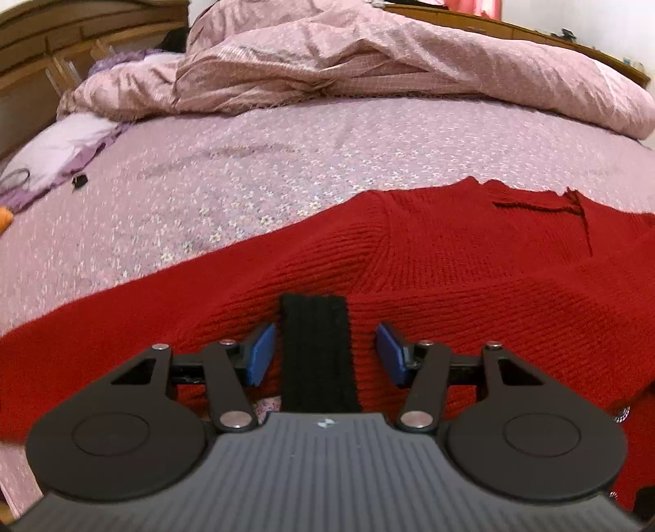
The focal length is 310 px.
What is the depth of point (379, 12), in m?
0.951
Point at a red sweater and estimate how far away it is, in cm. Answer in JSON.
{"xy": [450, 278], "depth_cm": 19.0}
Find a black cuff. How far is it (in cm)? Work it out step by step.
Pixel: (317, 351)
Edge pixels: (282, 354), (351, 352)
Apparent span = sqrt((351 - 282)^2 + (354 - 352)^2) = 69 px
Real span: about 3.1 cm
Distance = focal length * real span / apparent span = 310 * 3.1 / 69 = 13.9 cm
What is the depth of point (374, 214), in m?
0.232
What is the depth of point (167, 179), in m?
0.347
